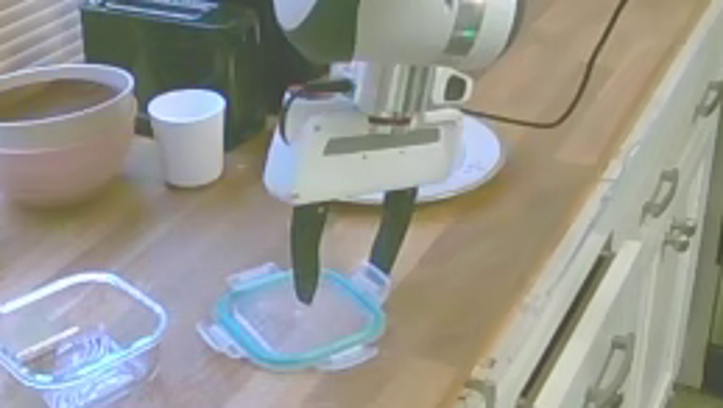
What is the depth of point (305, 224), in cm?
90.7
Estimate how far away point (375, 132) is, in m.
0.906
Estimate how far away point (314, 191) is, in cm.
87.8
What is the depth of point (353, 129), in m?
0.884
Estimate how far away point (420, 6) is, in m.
0.749
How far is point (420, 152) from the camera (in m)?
0.946
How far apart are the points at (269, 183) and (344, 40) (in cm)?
16.7
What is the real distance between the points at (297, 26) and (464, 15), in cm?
11.6
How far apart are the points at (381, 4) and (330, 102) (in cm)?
15.5
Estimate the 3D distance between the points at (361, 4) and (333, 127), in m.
0.163
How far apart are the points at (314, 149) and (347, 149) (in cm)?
4.0
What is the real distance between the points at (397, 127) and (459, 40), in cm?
14.1
